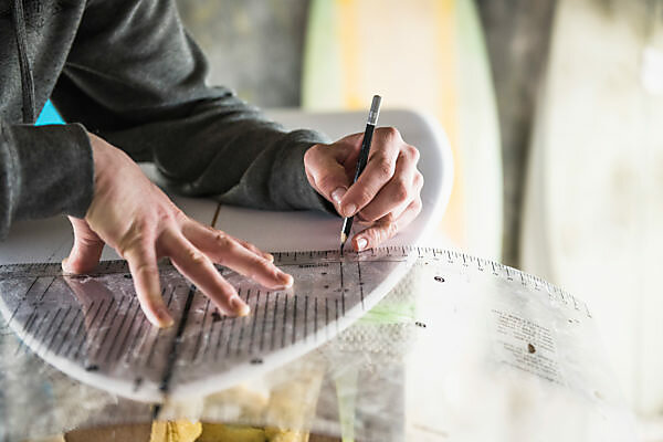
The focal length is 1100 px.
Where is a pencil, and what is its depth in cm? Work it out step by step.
Pixel: (361, 160)
Opposite edges: (340, 253), (378, 95)
Span in pixels = √((378 − 340)² + (253 − 95)²) = 163 px
Physical span ≈ 14.5 cm
Depth = focal length × physical span ÷ span in pixels = 1100 × 14.5 ÷ 163 = 97.9 cm
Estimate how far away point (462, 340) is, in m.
0.809
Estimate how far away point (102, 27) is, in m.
1.121
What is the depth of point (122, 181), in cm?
87.2
